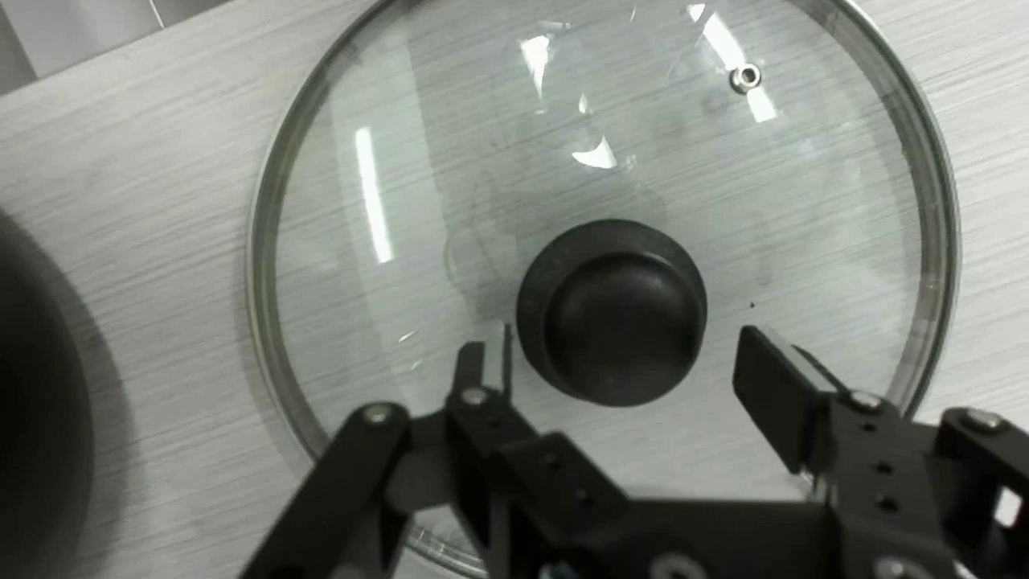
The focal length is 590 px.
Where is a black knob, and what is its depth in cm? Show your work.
Location: (612, 298)
Opposite edges: (522, 285), (702, 337)
Span in the image = √((702 − 522)² + (337 − 285)²) = 187 px
Physical span ≈ 5.8 cm
Distance = focal length × physical span ÷ span in the image = 590 × 5.8 ÷ 187 = 18.3 cm
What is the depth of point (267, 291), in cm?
22.1
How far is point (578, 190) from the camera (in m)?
0.21
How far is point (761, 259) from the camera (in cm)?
21.8
